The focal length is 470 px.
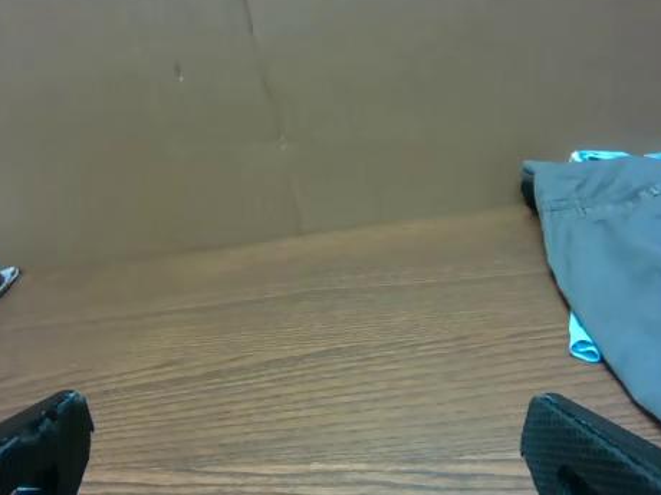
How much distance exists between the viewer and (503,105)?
558 millimetres

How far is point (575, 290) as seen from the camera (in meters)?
0.399

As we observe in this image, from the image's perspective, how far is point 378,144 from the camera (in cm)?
58.2

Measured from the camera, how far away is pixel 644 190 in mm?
465

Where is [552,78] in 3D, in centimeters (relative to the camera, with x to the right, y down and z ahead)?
(25.4, -19.5, 54.4)

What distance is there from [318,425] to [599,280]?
25.6cm

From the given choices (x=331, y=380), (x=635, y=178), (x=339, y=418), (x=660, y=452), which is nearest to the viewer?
(x=660, y=452)

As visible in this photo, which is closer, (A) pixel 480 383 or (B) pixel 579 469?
(B) pixel 579 469

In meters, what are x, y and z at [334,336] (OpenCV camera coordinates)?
(0.003, 0.081, 0.427)

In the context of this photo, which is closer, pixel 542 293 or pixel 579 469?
pixel 579 469

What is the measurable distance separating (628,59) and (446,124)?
0.207 meters

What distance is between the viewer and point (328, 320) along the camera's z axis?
45.3cm

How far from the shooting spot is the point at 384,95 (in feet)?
1.819

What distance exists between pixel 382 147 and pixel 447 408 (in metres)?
0.347

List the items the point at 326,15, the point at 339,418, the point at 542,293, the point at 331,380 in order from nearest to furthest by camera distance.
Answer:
the point at 339,418 → the point at 331,380 → the point at 542,293 → the point at 326,15

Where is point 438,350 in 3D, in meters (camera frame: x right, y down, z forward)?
(0.088, 0.085, 0.387)

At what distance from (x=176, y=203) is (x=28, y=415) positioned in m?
0.586

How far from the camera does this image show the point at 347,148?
586 mm

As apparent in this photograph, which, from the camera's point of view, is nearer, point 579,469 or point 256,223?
point 579,469

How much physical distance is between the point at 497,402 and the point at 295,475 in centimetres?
14.7

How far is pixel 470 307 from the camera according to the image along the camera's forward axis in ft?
1.420

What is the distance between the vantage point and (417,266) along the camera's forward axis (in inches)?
20.39

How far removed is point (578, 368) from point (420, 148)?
326mm
